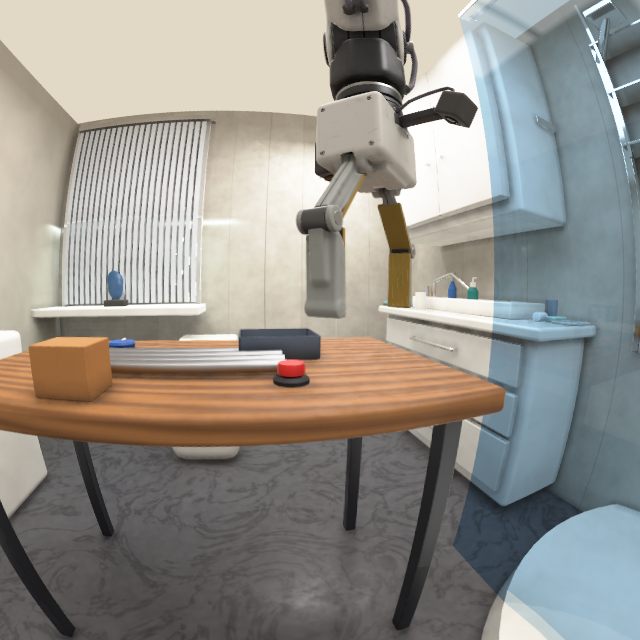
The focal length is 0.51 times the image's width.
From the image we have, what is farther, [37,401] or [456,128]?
[456,128]

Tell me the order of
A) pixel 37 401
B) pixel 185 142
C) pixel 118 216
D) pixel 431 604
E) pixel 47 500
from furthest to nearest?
pixel 185 142, pixel 118 216, pixel 47 500, pixel 431 604, pixel 37 401

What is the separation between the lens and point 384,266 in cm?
282.1

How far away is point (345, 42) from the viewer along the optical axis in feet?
0.731

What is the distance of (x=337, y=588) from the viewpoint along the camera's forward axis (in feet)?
2.754

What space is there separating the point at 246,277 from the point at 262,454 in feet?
4.561

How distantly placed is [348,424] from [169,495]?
136.4cm

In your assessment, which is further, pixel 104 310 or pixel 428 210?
pixel 104 310

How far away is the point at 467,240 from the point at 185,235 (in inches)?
80.38

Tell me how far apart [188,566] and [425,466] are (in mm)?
1352

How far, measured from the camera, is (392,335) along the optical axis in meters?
2.262

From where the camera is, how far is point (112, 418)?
37.7 cm

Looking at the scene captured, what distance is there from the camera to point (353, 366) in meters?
0.725

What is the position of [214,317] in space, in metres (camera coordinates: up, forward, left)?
(0.020, 2.528, 0.854)

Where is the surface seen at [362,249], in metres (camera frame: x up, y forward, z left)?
(0.614, 2.759, -0.370)

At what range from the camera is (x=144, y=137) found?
221.9 centimetres

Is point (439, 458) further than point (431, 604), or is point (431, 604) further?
point (431, 604)

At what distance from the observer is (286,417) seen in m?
0.435

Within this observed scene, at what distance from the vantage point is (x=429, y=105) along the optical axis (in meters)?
1.588

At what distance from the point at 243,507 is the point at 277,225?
81.99 inches

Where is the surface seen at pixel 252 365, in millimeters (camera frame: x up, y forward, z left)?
(-89, 622, 133)

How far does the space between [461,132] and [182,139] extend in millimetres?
2072

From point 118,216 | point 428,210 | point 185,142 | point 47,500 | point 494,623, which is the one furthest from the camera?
point 185,142
